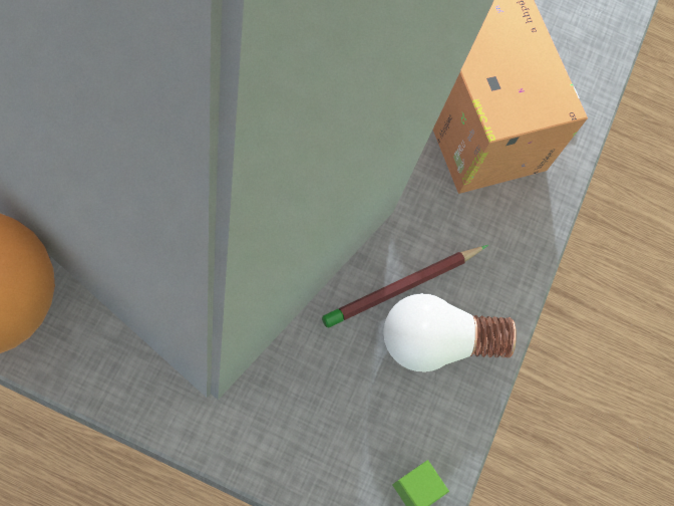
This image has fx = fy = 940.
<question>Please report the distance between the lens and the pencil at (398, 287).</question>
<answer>606 mm</answer>
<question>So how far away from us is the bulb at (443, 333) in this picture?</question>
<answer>559 mm</answer>
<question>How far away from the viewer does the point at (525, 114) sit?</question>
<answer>582 mm</answer>
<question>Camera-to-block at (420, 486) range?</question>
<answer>549 mm</answer>
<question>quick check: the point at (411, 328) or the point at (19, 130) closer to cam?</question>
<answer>the point at (19, 130)</answer>
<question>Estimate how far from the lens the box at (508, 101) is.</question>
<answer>584 mm</answer>
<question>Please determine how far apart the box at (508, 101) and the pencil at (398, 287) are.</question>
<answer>135 mm</answer>
